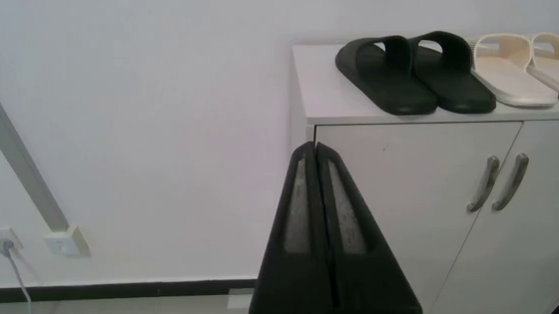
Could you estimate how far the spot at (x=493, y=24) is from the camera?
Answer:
56.6 cm
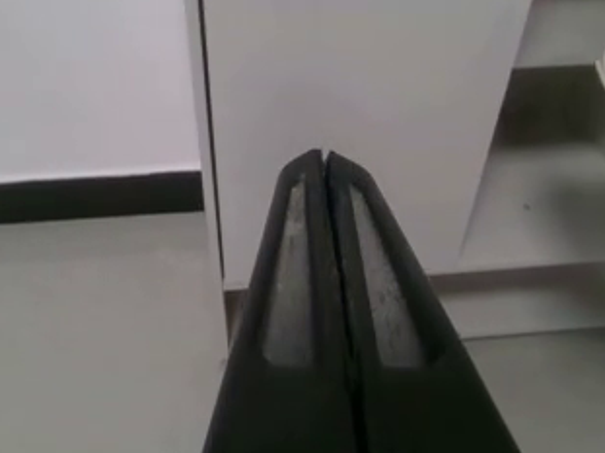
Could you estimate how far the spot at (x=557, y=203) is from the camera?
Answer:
70.7 cm
